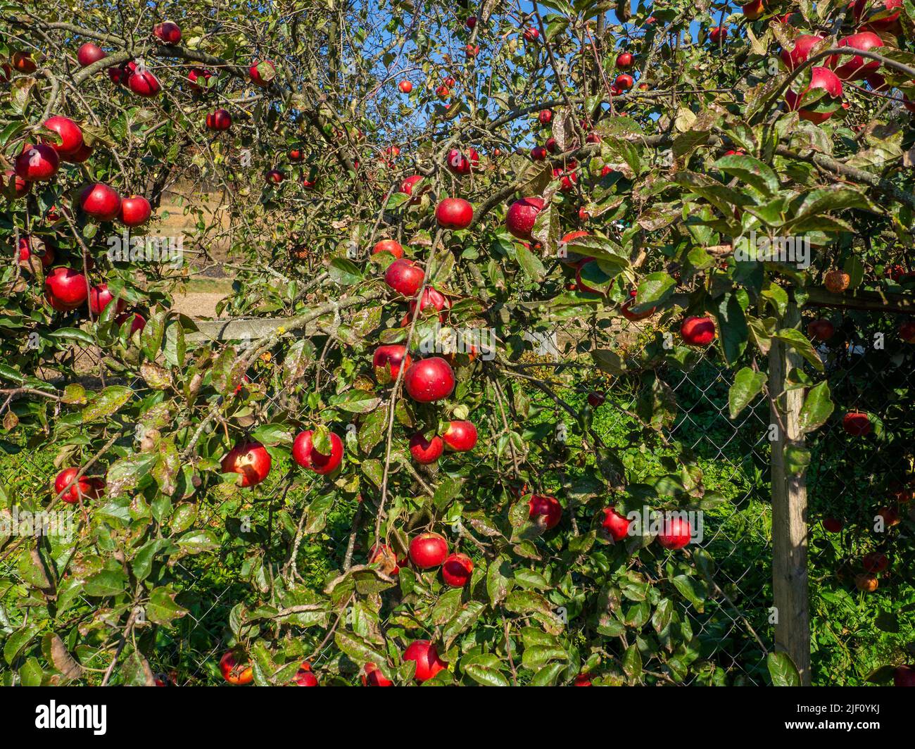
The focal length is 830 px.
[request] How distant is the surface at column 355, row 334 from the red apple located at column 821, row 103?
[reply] Roughly 0.70 m
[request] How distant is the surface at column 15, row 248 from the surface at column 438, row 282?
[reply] Roughly 0.84 m
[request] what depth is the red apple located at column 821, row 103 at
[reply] Roughly 1.09 m
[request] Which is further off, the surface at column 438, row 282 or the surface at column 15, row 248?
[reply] The surface at column 15, row 248
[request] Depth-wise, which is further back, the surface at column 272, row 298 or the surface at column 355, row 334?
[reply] The surface at column 272, row 298
